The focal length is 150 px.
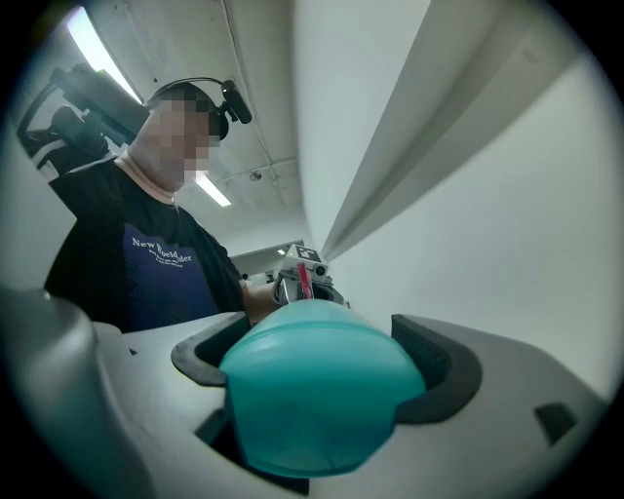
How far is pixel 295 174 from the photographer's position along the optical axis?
2.630 meters

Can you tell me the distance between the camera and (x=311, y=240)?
11.614 feet

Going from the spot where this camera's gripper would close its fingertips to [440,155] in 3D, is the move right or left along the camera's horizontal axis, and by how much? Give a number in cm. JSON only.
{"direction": "right", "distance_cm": 33.2}

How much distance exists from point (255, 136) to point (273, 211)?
6.666 ft

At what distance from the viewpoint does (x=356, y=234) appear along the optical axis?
1.053 metres

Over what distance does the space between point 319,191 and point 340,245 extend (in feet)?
2.110

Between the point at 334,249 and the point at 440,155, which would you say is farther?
the point at 334,249

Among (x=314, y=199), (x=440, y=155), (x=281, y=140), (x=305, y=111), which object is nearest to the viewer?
(x=440, y=155)

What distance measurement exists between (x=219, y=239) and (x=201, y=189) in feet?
4.785

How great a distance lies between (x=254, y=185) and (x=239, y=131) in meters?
1.227

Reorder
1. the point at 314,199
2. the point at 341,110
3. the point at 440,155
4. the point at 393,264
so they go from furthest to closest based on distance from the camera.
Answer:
the point at 314,199 → the point at 393,264 → the point at 341,110 → the point at 440,155

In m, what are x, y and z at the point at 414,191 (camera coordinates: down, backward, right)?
(-0.179, -0.423, 0.326)

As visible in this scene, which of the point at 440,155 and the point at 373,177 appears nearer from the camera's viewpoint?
the point at 440,155

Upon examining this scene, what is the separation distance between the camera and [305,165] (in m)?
1.462

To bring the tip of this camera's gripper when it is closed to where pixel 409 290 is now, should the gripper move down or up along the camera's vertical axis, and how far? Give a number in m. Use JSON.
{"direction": "down", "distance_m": 0.145}

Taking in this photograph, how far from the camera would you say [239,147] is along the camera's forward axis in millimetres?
1897

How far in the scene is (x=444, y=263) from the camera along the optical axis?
367mm

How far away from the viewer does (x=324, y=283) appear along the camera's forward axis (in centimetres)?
26.4

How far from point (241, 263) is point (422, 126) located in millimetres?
6481

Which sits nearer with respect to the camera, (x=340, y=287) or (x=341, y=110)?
(x=341, y=110)

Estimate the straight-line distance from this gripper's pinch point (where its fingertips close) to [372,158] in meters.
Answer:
0.471

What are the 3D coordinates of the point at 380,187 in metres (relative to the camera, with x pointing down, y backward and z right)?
(-0.258, -0.607, 0.286)

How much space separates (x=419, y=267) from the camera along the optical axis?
48.4 centimetres

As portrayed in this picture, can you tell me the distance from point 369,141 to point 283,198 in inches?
125.96

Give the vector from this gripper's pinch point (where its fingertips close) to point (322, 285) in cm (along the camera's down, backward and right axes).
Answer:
(1.8, -15.2, 1.7)

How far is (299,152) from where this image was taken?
1.654m

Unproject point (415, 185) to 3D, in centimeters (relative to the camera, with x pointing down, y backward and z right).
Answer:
(-19.5, -41.0, 32.3)
